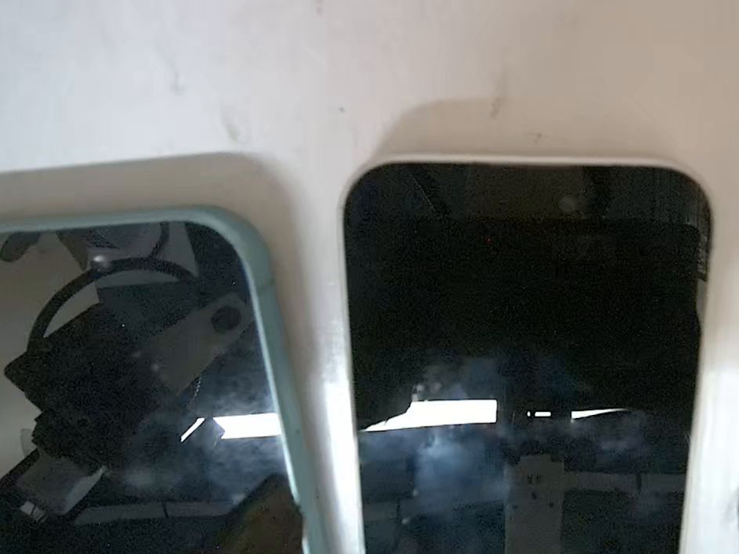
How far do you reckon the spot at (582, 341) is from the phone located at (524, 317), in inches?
About 0.5 inches apart.

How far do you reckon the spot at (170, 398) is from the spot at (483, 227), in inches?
About 2.8 inches apart.

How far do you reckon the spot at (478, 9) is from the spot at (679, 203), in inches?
About 2.0 inches apart.

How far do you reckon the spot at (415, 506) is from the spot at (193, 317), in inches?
About 2.4 inches apart.

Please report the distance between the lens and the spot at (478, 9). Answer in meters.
Roughly 0.092 meters from the viewpoint.

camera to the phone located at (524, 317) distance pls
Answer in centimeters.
I'd estimate 10.4 centimeters.

